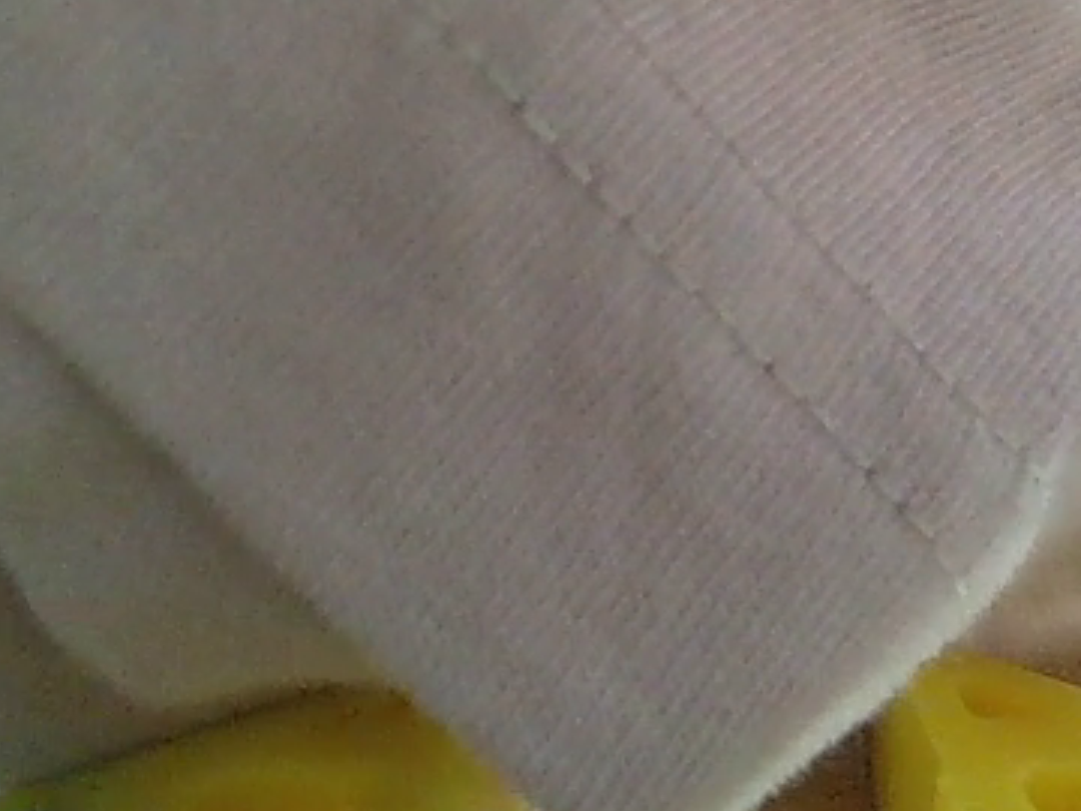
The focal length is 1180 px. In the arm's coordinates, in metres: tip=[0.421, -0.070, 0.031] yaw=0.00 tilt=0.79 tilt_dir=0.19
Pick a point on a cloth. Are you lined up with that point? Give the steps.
Cloth: at (370, 133)
Going straight down, the gripper lands at: (697, 706)
Error right in the image ≈ -0.025 m
Error up in the image ≈ 0.050 m
Image right, in the arm's axes = (cos(yaw), sin(yaw)) = (cos(0.00), sin(0.00)) = (1.000, 0.000)
Image up, in the arm's axes = (-sin(yaw), cos(yaw)) = (0.000, 1.000)
Move = error right × image right + error up × image up = -0.025 × (1.000, 0.000) + 0.050 × (0.000, 1.000) = (-0.025, 0.050) m
Target = tip + move = (0.421, -0.070) + (-0.025, 0.050) = (0.396, -0.020) m
Distance to move = √((-0.025)² + 0.050²) = 0.056 m
Lined up (within 0.02 m)? 0.056 ≥ 0.02, so no
